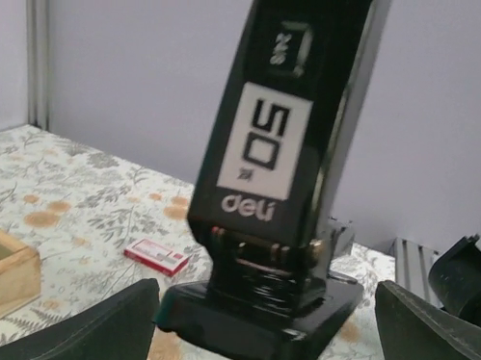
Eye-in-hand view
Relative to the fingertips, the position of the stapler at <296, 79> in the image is higher.
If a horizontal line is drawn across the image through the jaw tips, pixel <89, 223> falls above it.
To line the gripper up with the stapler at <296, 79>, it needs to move 0.3 inches to the right.
